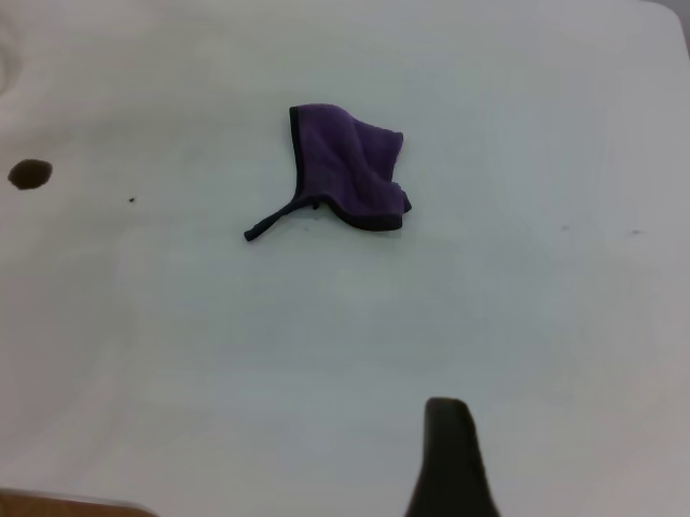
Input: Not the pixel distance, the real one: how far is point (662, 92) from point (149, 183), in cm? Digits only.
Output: 49.3
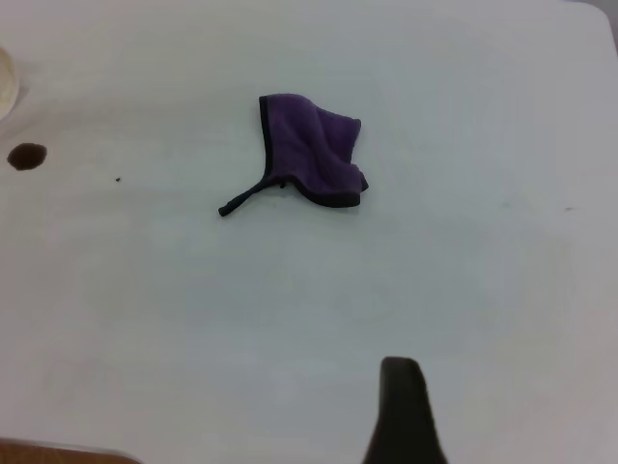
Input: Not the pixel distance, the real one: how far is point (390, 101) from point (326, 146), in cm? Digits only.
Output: 10.5
